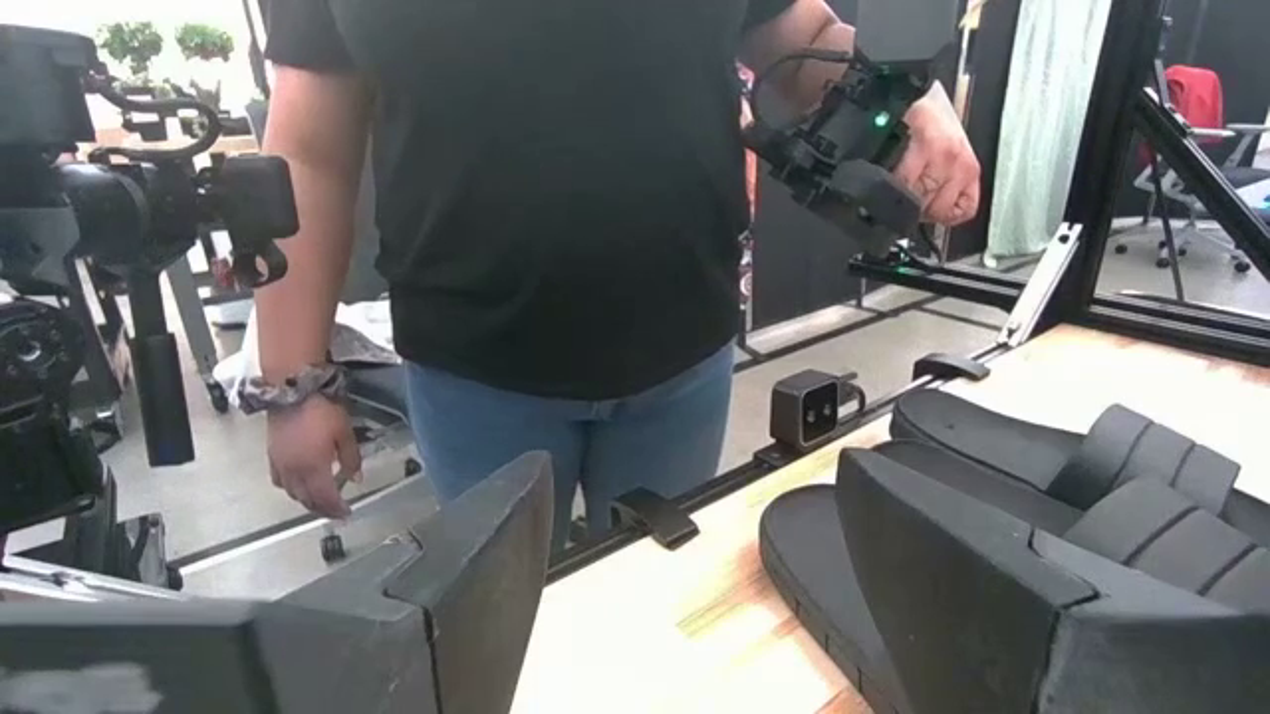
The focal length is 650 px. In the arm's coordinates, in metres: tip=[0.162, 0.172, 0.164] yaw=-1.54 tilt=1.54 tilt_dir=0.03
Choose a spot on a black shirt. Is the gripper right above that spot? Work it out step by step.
Black shirt: at (562, 211)
Where the gripper would land: below the image
Gap right in the image ≈ -0.065 m
Gap up in the image ≈ 0.391 m
Image right, in the arm's axes = (cos(yaw), sin(yaw)) = (cos(-1.54), sin(-1.54)) = (0.031, -1.000)
Image up, in the arm's axes = (-sin(yaw), cos(yaw)) = (1.000, 0.031)
Move = gap right · image right + gap up · image up = -0.065 · (0.031, -1.000) + 0.391 · (1.000, 0.031) = (0.389, 0.077) m
Target = tip + move = (0.162, 0.172) + (0.389, 0.077) = (0.551, 0.249) m
Length of the move = √(0.389² + 0.077²) = 0.397 m
Lined up (within 0.02 m)? 0.397 ≥ 0.02, so no
